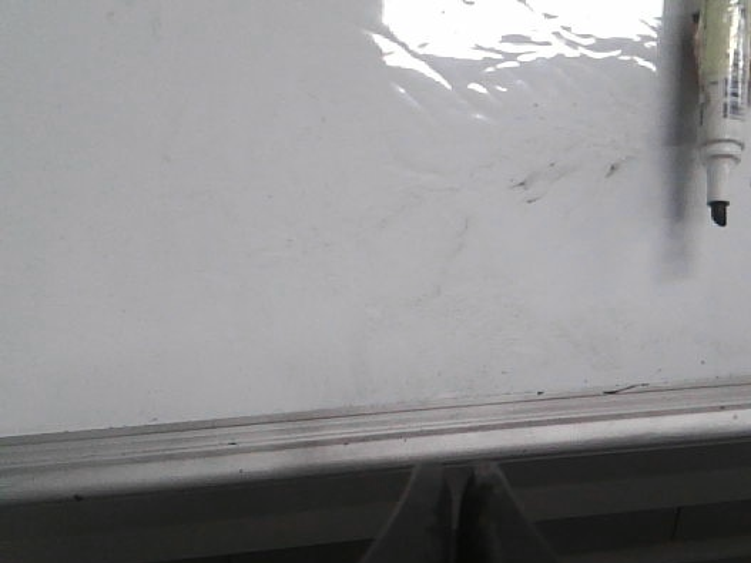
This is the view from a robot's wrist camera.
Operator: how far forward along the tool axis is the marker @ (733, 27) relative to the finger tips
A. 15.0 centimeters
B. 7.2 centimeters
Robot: A
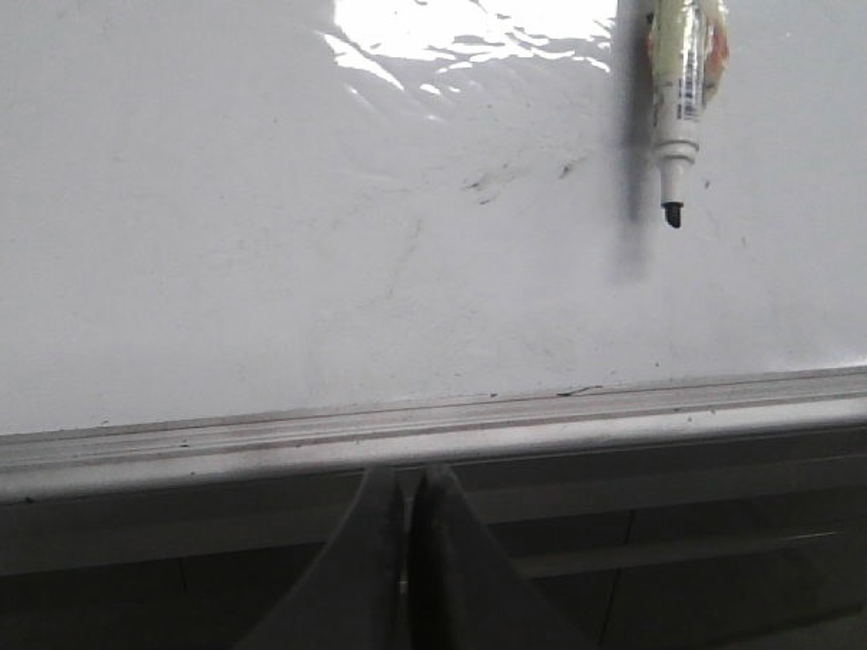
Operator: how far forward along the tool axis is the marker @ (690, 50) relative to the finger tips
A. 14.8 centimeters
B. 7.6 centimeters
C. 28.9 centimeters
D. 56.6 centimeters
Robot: A
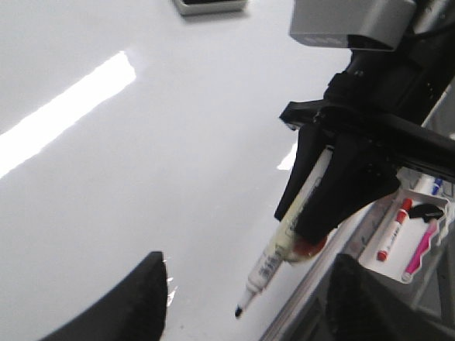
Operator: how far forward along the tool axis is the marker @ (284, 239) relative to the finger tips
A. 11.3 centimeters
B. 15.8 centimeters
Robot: A
